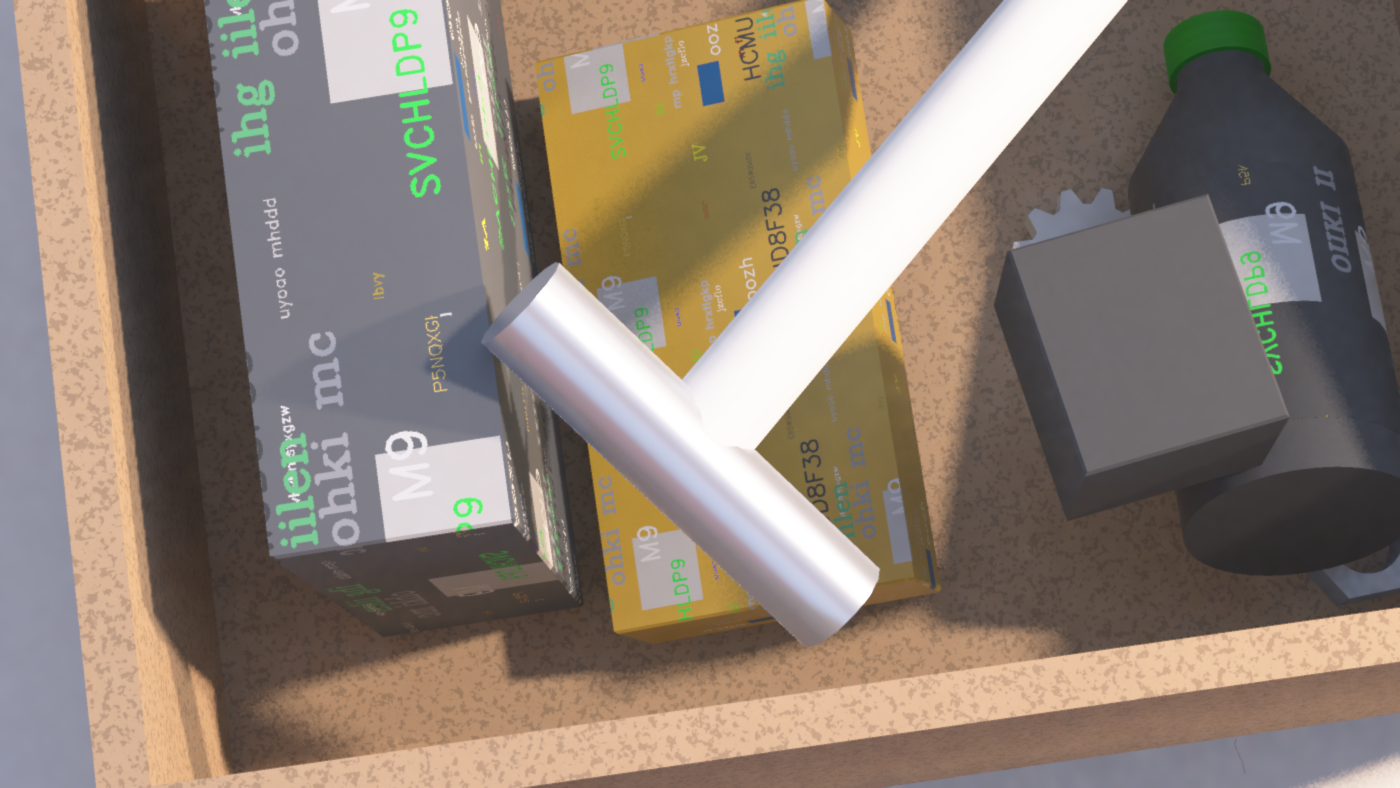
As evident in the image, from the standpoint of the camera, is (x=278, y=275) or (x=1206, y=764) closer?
(x=278, y=275)

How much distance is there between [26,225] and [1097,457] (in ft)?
1.127

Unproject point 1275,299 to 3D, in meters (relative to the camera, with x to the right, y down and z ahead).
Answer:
(0.156, -0.026, 0.856)

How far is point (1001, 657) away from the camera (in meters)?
0.918

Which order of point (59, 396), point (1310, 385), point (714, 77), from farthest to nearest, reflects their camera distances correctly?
point (714, 77) > point (1310, 385) > point (59, 396)

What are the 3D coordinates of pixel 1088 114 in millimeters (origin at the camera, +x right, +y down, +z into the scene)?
(117, -84, 952)

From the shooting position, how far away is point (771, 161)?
2.925 feet

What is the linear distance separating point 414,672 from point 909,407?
0.162 metres

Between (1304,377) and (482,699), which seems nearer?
(1304,377)

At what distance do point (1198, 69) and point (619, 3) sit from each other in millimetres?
175

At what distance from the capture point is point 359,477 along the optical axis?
761 mm

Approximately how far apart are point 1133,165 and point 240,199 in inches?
11.77

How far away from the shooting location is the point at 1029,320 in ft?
2.636

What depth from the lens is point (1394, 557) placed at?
3.001 ft

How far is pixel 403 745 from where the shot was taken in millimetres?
910

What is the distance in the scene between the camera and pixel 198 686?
33.64 inches

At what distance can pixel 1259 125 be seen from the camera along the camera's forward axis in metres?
0.884
